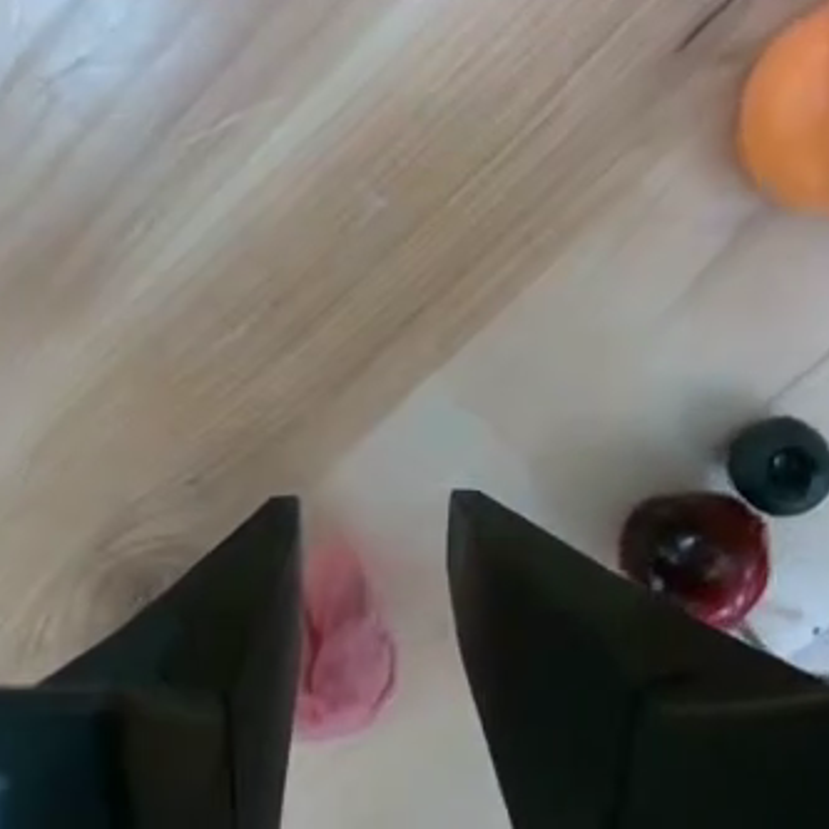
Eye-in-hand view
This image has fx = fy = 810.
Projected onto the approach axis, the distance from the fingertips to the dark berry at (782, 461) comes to 2.0 centimeters.
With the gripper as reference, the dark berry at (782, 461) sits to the right.
